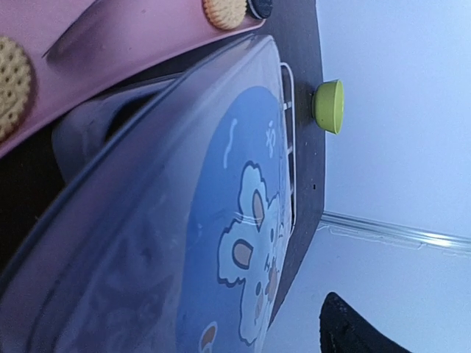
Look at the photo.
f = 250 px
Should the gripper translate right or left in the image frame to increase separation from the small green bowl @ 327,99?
left

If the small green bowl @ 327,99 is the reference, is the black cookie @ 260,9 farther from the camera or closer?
closer

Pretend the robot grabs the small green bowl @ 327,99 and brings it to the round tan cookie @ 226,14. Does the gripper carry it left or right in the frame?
left

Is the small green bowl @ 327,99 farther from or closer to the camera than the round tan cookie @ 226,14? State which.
farther

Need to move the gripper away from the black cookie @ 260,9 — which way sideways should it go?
left

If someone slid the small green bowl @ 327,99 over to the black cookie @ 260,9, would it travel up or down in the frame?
up

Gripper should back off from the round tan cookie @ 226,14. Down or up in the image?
down

